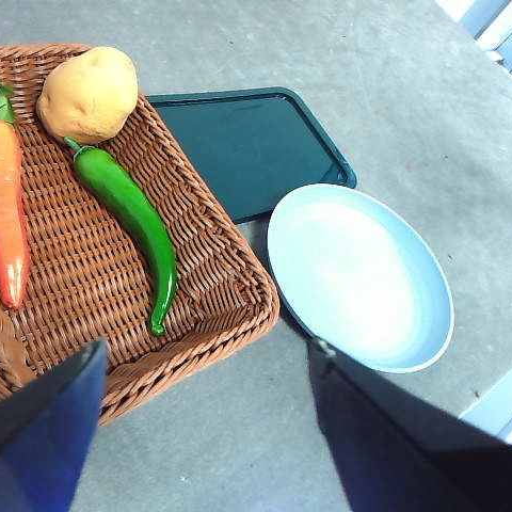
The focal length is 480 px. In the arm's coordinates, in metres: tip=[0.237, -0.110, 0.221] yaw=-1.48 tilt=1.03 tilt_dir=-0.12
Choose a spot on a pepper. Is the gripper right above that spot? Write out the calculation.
Pepper: pixel (130, 213)
Going straight down, the gripper lands at: (96, 500)
Offset right in the image ≈ -0.006 m (as if seen from straight overhead; perspective puts the point's pixel right of the landing spot)
Offset up in the image ≈ 0.189 m
Image right, in the arm's axes = (cos(yaw), sin(yaw)) = (cos(-1.48), sin(-1.48)) = (0.091, -0.996)
Image up, in the arm's axes = (-sin(yaw), cos(yaw)) = (0.996, 0.091)
Move = offset right × image right + offset up × image up = -0.006 × (0.091, -0.996) + 0.189 × (0.996, 0.091) = (0.188, 0.023) m
Target = tip + move = (0.237, -0.110) + (0.188, 0.023) = (0.425, -0.087) m
Length of the move = √(0.188² + 0.023²) = 0.189 m
Lined up (within 0.02 m)? 0.189 ≥ 0.02, so no
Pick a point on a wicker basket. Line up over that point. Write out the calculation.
Wicker basket: pixel (212, 320)
Going straight down, the gripper lands at: (96, 500)
Offset right in the image ≈ 0.066 m
Offset up in the image ≈ 0.119 m
Image right, in the arm's axes = (cos(yaw), sin(yaw)) = (cos(-1.48), sin(-1.48)) = (0.091, -0.996)
Image up, in the arm's axes = (-sin(yaw), cos(yaw)) = (0.996, 0.091)
Move = offset right × image right + offset up × image up = 0.066 × (0.091, -0.996) + 0.119 × (0.996, 0.091) = (0.125, -0.055) m
Target = tip + move = (0.237, -0.110) + (0.125, -0.055) = (0.362, -0.165) m
Length of the move = √(0.125² + (-0.055)²) = 0.137 m
Already lined up (within 0.02 m)? 0.137 ≥ 0.02, so no
